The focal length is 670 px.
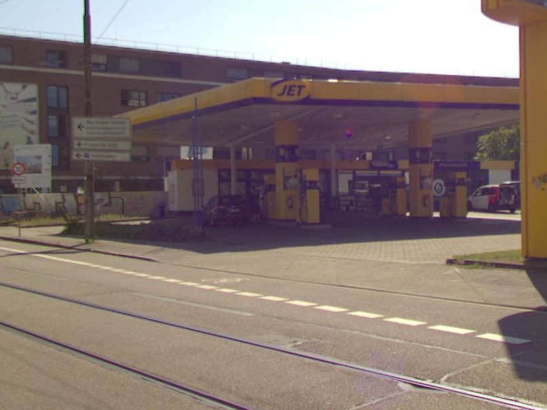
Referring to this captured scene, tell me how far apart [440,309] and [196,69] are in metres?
70.3

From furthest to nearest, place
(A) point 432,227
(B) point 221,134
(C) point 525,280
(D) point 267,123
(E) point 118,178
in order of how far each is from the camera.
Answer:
(E) point 118,178 > (B) point 221,134 > (D) point 267,123 > (A) point 432,227 > (C) point 525,280

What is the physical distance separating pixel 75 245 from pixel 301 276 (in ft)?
53.0

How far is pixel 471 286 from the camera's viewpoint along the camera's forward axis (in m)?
11.2

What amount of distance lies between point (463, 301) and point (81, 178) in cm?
6532

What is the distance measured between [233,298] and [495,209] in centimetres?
3579

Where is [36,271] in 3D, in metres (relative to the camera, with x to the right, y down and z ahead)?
(-5.60, 1.53, 16.55)

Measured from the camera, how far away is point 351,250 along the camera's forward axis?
1940cm

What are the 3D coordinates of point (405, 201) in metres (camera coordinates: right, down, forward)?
(6.97, -0.17, 34.79)

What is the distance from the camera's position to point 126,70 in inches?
2891

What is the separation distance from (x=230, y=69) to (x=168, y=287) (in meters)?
67.8

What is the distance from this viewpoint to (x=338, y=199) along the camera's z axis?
45.6m

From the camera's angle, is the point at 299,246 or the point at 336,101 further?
the point at 336,101

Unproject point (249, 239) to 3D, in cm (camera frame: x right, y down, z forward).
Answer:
(-85, 124, 2543)

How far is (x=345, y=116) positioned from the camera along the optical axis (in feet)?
93.4

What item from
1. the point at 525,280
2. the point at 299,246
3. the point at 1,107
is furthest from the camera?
the point at 1,107

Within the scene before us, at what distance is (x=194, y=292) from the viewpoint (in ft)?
38.2

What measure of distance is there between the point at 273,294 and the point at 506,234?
46.5 ft

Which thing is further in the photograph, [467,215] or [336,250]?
[467,215]

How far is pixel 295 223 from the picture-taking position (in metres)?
30.5

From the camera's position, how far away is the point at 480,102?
26.2 m

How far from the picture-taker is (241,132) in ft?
110
